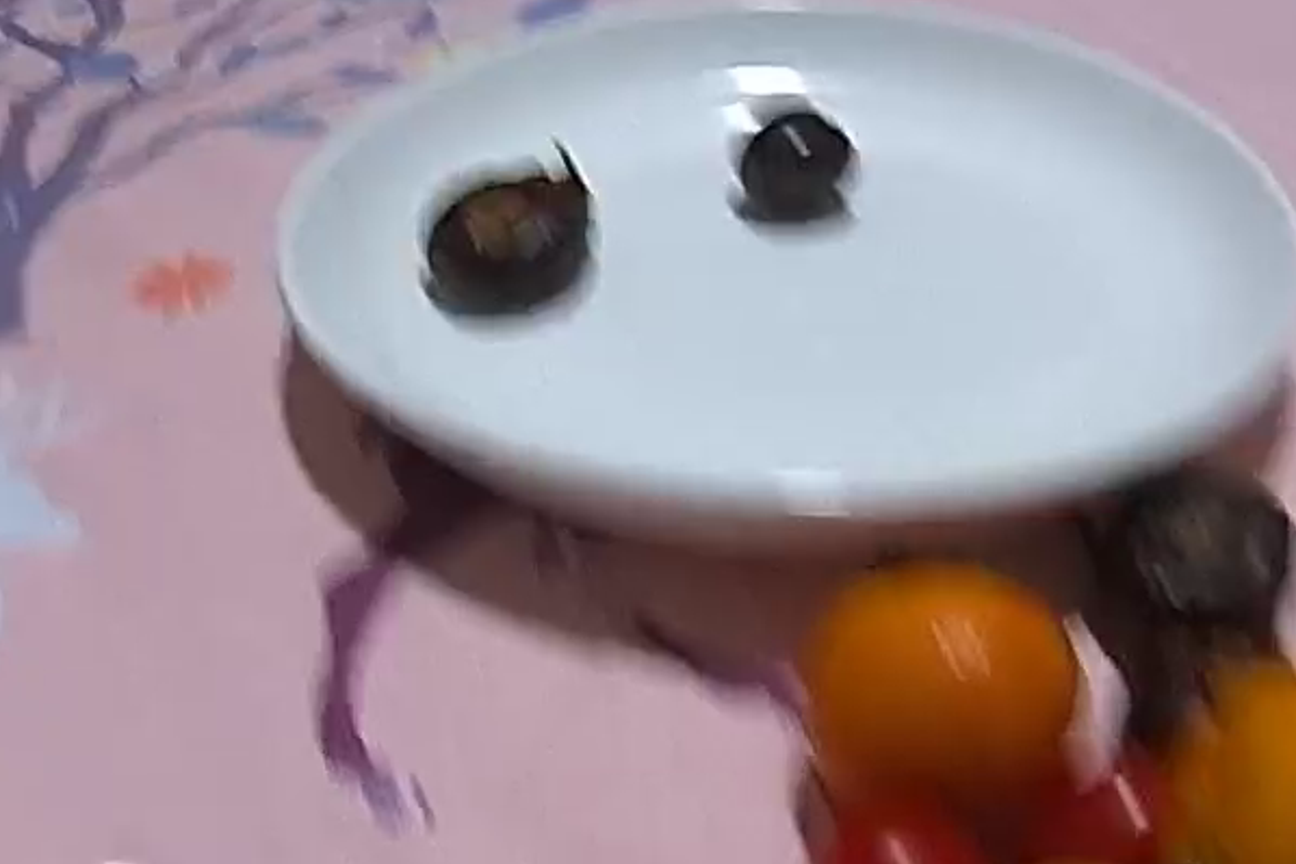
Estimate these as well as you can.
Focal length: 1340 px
Can I get the width of the dark wrinkled fruit near <516, 239>?
A: 0.08m
B: 0.06m
C: 0.03m
D: 0.04m
Answer: D
What's the range from the camera to the white plate?
A: 0.59m
B: 0.11m
C: 0.19m
D: 0.34m
Answer: D
